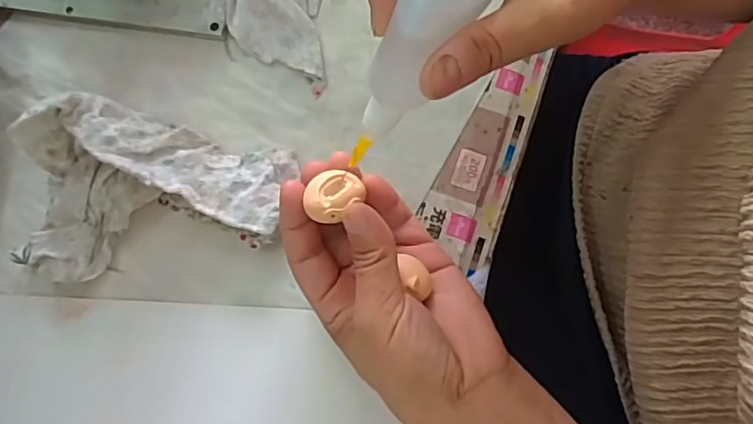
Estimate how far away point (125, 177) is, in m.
0.303
